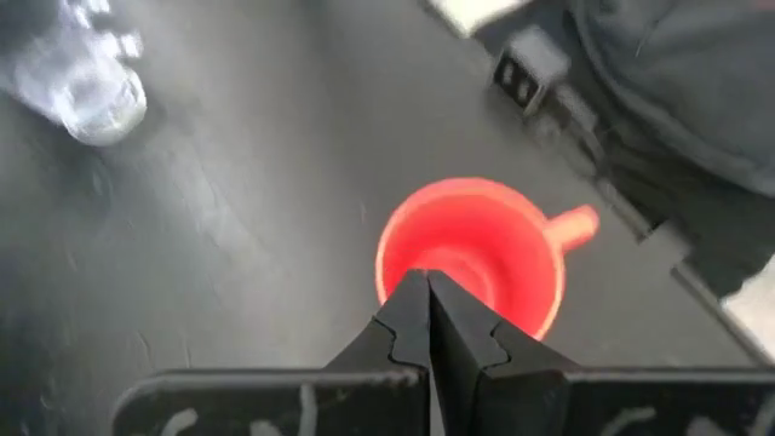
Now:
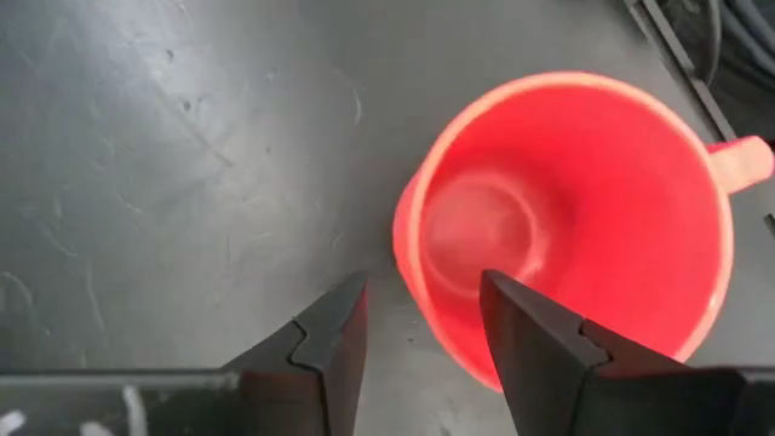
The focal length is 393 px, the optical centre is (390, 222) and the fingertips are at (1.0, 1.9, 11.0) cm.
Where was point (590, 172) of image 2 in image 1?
[501, 240]
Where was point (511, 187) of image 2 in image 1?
[461, 255]
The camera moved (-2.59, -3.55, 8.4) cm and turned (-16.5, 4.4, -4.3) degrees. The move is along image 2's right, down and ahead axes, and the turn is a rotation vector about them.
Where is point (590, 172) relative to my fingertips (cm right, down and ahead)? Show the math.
In image 1: (501, 240)
Lens distortion: small
With the camera's turn undone = (501, 240) rotated by (16.5, -4.4, 4.3) degrees = (474, 133)
Shift in x = 474 − 590 = -116 px
Pixels from centre = 474 − 390 = 84 px
Depth = (focal length × move right − pixels from centre × move ahead) ÷ shift = (393 × (-2.59) − 84 × 8.4) ÷ (-116) = (-1017.87 − 705.6) ÷ (-116) = -1723.47 ÷ (-116) = 14.9 cm
Right of the camera = (x − centre x) × depth ÷ focal length = (590 − 390) × 14.9 ÷ 393 = 7.6 cm
Down from the camera = (y − centre y) × depth ÷ focal length = (172 − 222) × 14.9 ÷ 393 = -1.9 cm
From the fingertips = (right, down, depth) − fingertips = (7.6, -1.9, 14.9) − (1.0, 1.9, 11.0) = (6.6, -3.8, 3.9) cm
Between the fingers? no
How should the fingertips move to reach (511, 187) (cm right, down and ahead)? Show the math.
In image 1: (461, 255)
Lens distortion: small
With the camera's turn undone = (461, 255) rotated by (16.5, -4.4, 4.3) degrees = (433, 145)
Shift in x = 433 − 511 = -78 px
Pixels from centre = 433 − 390 = 43 px
Depth = (focal length × move right − pixels from centre × move ahead) ÷ shift = (393 × (-2.59) − 43 × 8.4) ÷ (-78) = (-1017.87 − 361.2) ÷ (-78) = -1379.07 ÷ (-78) = 17.7 cm
Right of the camera = (x − centre x) × depth ÷ focal length = (511 − 390) × 17.7 ÷ 393 = 5.4 cm
Down from the camera = (y − centre y) × depth ÷ focal length = (187 − 222) × 17.7 ÷ 393 = -1.6 cm
From the fingertips = (right, down, depth) − fingertips = (5.4, -1.6, 17.7) − (1.0, 1.9, 11.0) = (4.4, -3.5, 6.7) cm
Between the fingers? no
